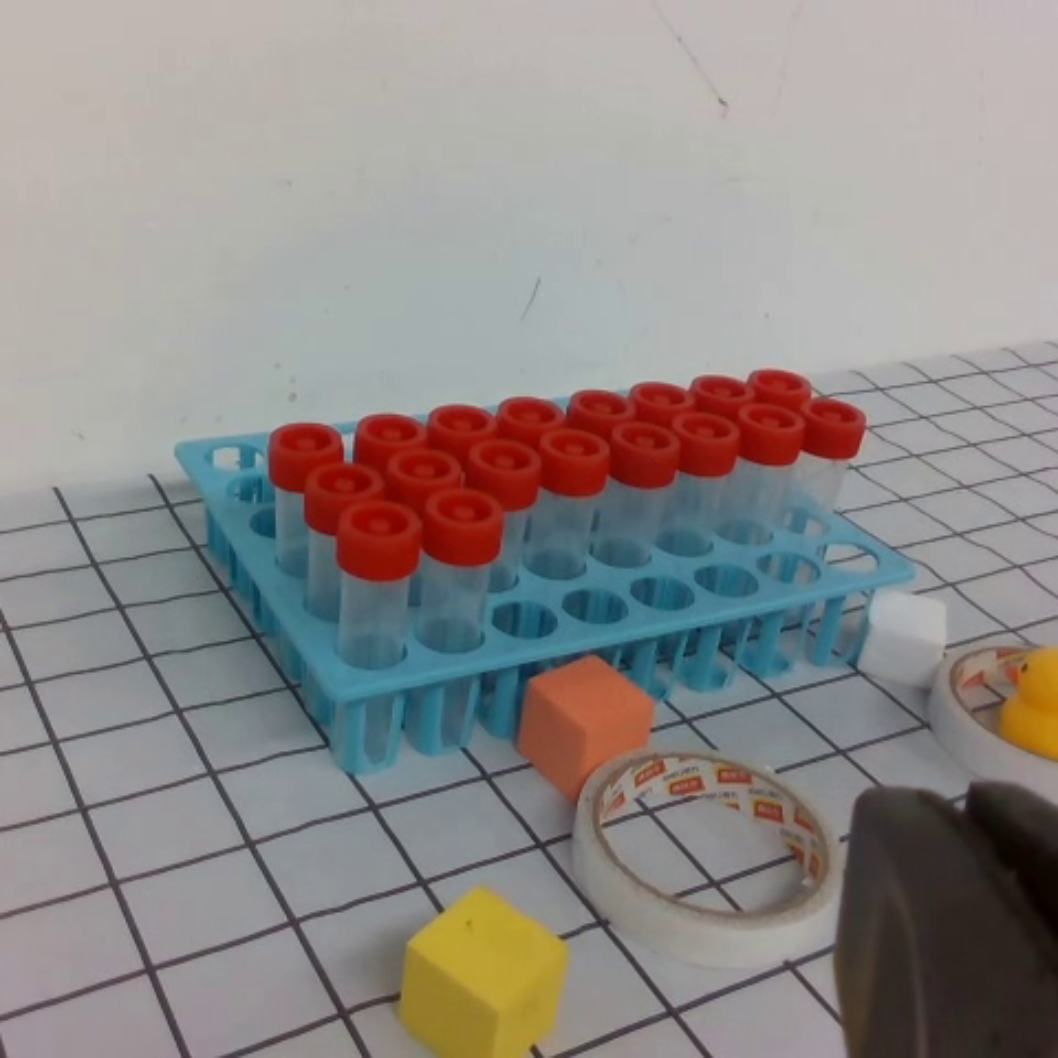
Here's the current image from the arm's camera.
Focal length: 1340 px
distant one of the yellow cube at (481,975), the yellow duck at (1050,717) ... The yellow duck.
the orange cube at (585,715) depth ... 492mm.
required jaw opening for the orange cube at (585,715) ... 47mm.
